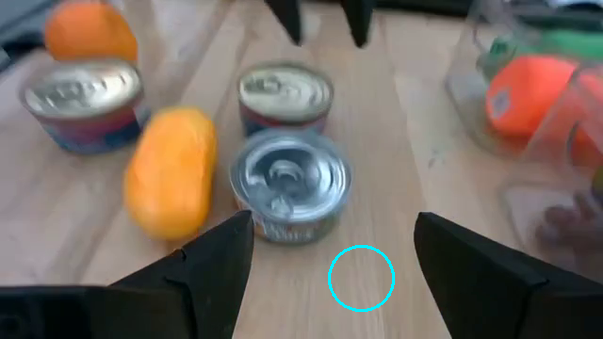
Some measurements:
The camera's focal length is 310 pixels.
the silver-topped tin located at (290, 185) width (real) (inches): 3.1
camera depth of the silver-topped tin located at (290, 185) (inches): 8.1
